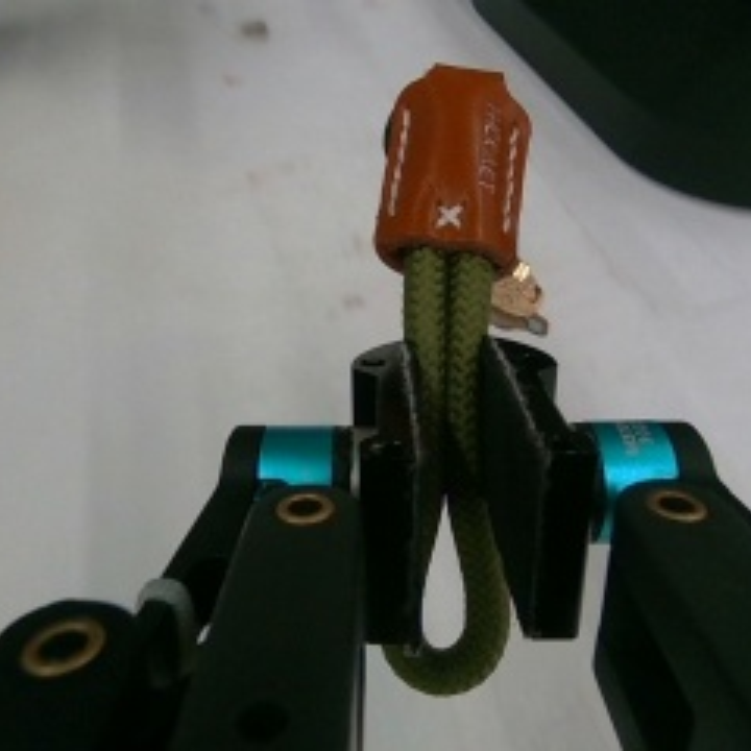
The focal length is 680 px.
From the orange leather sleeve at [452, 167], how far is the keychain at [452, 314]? around 0.020 meters
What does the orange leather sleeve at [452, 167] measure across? around 0.019 meters
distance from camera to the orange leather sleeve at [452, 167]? around 0.092 meters
